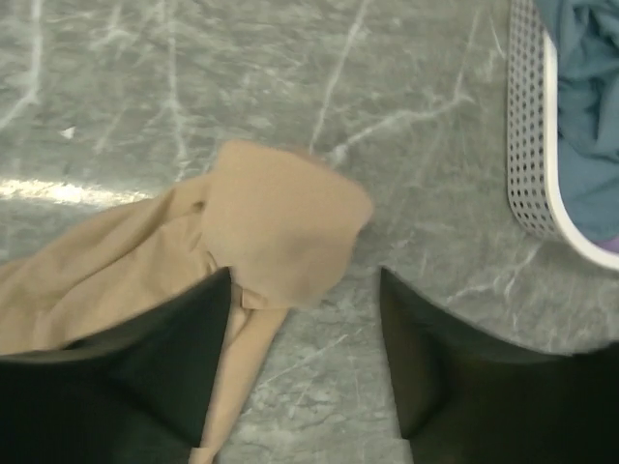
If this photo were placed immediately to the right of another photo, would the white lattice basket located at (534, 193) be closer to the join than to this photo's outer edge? No.
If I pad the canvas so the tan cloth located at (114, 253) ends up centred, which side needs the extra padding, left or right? Left.
